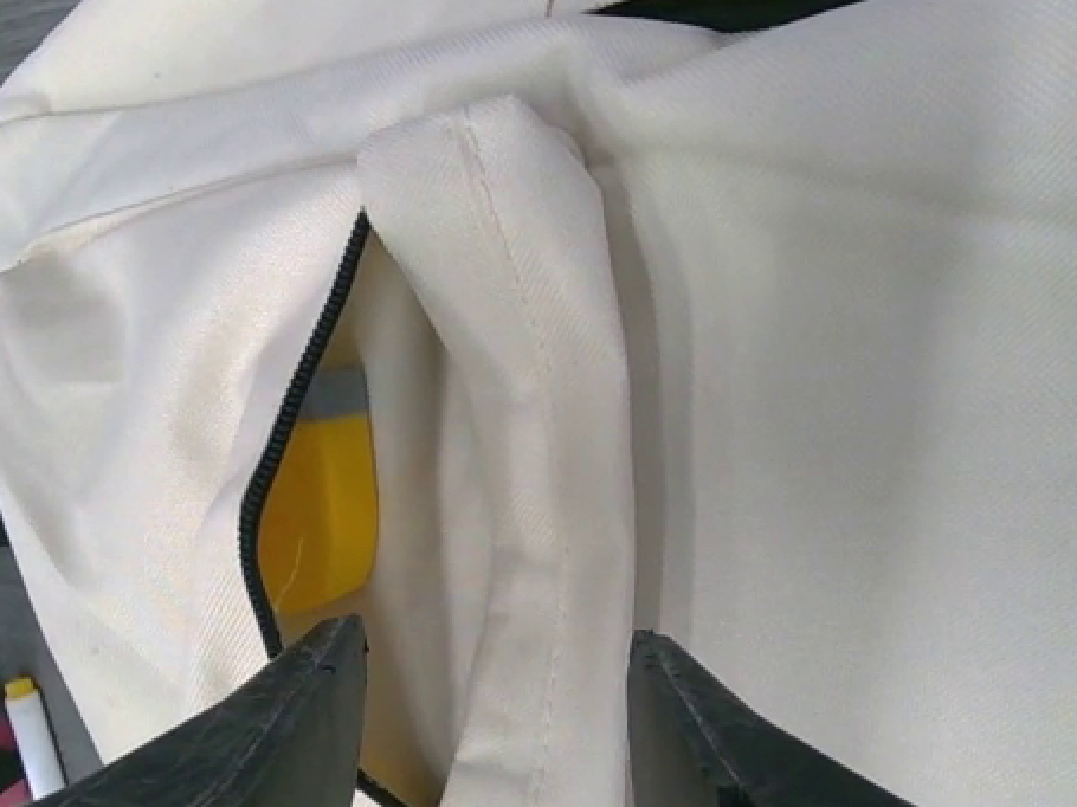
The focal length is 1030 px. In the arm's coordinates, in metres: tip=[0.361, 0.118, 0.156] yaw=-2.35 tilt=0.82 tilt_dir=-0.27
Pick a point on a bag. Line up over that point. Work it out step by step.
Bag: at (1040, 320)
Where the gripper would land: (622, 579)
Offset right in the picture ≈ 0.067 m
Offset up in the picture ≈ 0.049 m
Picture right, in the arm's axes = (cos(yaw), sin(yaw)) = (cos(-2.35), sin(-2.35)) = (-0.703, -0.711)
Picture up, in the arm's axes = (-sin(yaw), cos(yaw)) = (0.711, -0.703)
Move = offset right × picture right + offset up × picture up = 0.067 × (-0.703, -0.711) + 0.049 × (0.711, -0.703) = (-0.012, -0.082) m
Goal = tip + move = (0.361, 0.118) + (-0.012, -0.082) = (0.349, 0.036) m
Distance to move = √((-0.012)² + (-0.082)²) = 0.083 m
Lined up before the move (within 0.02 m)? 0.083 ≥ 0.02, so no
